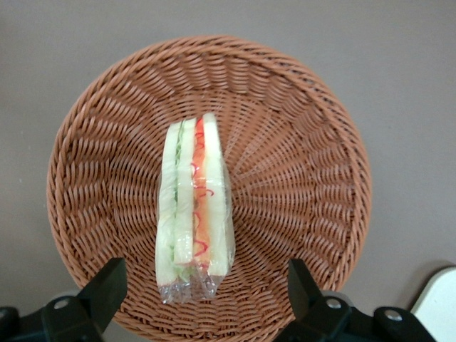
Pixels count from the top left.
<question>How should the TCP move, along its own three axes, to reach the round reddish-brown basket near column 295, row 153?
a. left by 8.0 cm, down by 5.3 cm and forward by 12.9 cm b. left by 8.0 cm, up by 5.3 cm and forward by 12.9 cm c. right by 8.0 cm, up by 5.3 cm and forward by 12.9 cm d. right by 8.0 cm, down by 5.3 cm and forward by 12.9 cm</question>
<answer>c</answer>
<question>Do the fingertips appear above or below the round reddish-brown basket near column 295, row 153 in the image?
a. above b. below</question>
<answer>b</answer>
